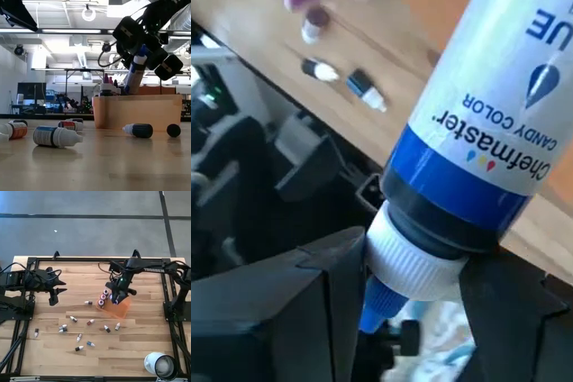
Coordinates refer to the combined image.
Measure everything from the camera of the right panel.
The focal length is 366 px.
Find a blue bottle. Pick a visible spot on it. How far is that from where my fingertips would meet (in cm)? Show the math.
Where the fingertips would meet: at (417, 242), depth ≈ 10.9 cm
Blue bottle: at (520, 102), depth ≈ 6.8 cm
Ahead = object depth - fingertip depth = 6.8 - 10.9 = -4.1 cm
Right of the fingertips ≈ 1.5 cm
Down from the fingertips ≈ -3.3 cm
Straight-line distance = sqrt(ahead^2 + right^2 + down^2) = sqrt((-4.1)^2 + 1.5^2 + (-3.3)^2) = 5.5 cm
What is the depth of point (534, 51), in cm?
6.5
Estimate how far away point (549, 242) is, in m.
0.35
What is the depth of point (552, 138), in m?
0.07
